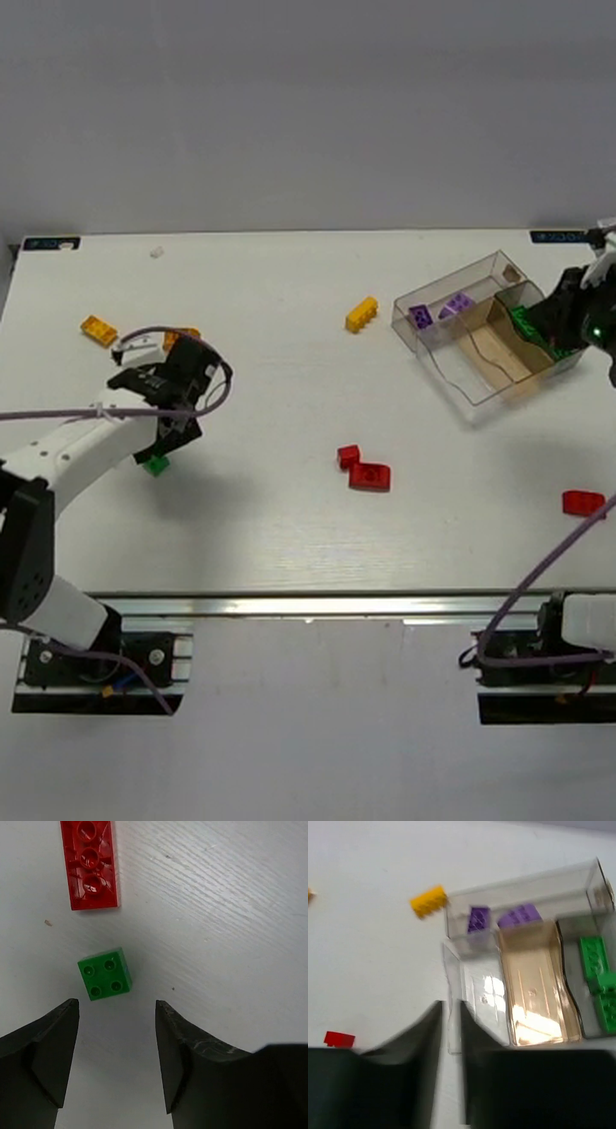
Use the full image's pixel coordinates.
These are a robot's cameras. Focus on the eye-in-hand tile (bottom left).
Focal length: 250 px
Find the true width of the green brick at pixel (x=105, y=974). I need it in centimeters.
3.3 cm

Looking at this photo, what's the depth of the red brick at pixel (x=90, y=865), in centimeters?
16.8 cm

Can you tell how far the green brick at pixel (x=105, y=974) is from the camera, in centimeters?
17.9 cm

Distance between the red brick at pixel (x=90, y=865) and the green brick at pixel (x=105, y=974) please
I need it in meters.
0.074 m

